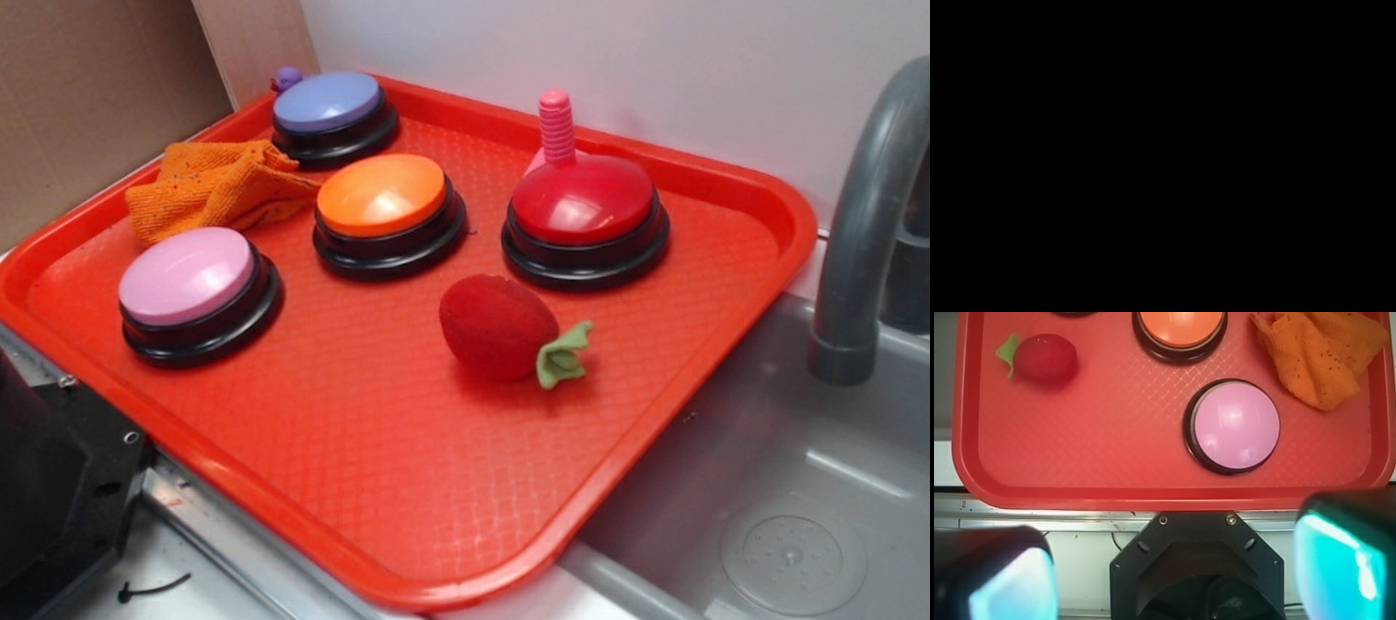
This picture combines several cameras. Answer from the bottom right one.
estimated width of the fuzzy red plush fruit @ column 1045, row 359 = 4 cm.
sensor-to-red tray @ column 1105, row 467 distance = 28 cm.
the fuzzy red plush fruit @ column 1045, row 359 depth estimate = 24 cm.
